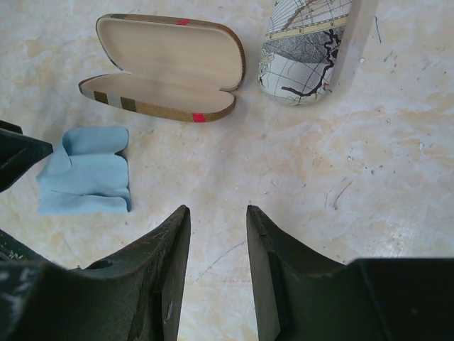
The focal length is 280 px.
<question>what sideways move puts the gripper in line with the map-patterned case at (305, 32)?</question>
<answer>That's 6.4 centimetres to the right.</answer>
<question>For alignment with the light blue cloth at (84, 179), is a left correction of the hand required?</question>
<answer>Yes</answer>
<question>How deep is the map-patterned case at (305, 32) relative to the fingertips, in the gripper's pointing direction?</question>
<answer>The map-patterned case at (305, 32) is 13.8 centimetres ahead.</answer>
